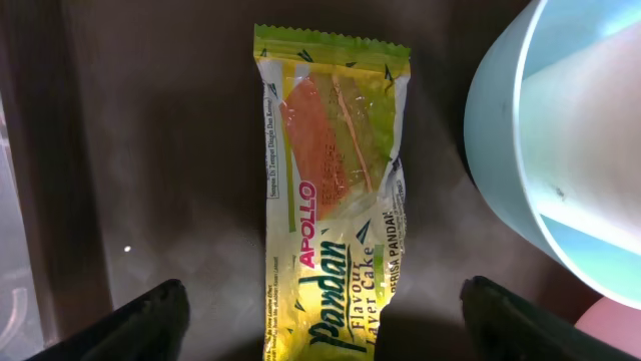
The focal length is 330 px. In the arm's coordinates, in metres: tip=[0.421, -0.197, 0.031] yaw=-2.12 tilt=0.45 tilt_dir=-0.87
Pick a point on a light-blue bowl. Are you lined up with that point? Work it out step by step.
Light-blue bowl: at (557, 26)
Going straight down, the gripper lands at: (311, 274)
Offset right in the image ≈ 0.100 m
Offset up in the image ≈ 0.097 m
Image right, in the arm's axes = (cos(yaw), sin(yaw)) = (cos(-2.12), sin(-2.12)) = (-0.522, -0.853)
Image up, in the arm's axes = (-sin(yaw), cos(yaw)) = (0.853, -0.522)
Move = offset right × image right + offset up × image up = 0.100 × (-0.522, -0.853) + 0.097 × (0.853, -0.522) = (0.031, -0.136) m
New position = tip + move = (0.421, -0.197) + (0.031, -0.136) = (0.452, -0.333) m
Distance to move = √(0.031² + (-0.136)²) = 0.139 m
Lined up (within 0.02 m)? 0.139 ≥ 0.02, so no
